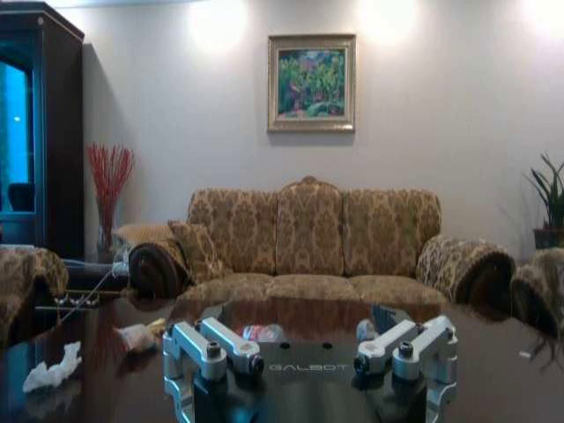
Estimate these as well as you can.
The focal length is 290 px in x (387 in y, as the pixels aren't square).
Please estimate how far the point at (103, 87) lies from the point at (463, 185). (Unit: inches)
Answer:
Roughly 132.3 inches in a straight line.
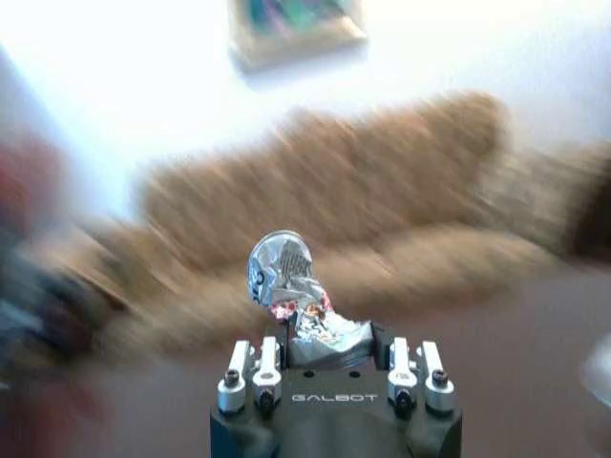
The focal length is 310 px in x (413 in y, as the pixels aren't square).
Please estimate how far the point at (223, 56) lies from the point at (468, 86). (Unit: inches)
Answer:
Roughly 58.7 inches in a straight line.
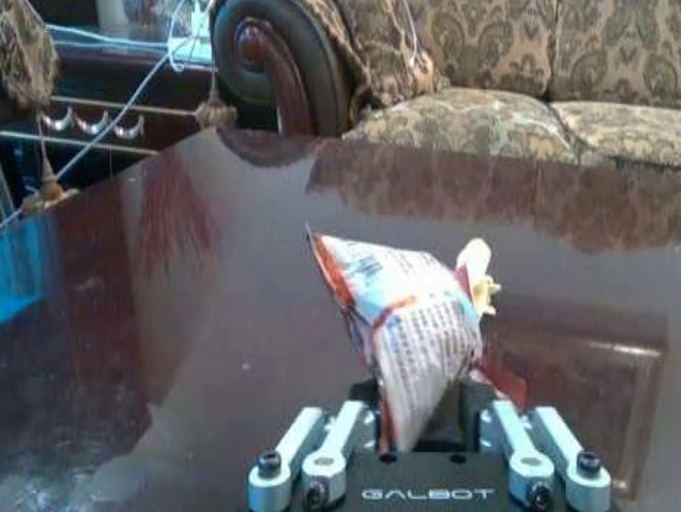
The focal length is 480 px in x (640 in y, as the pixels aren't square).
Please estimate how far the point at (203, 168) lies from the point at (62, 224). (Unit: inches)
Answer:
Roughly 6.5 inches in a straight line.
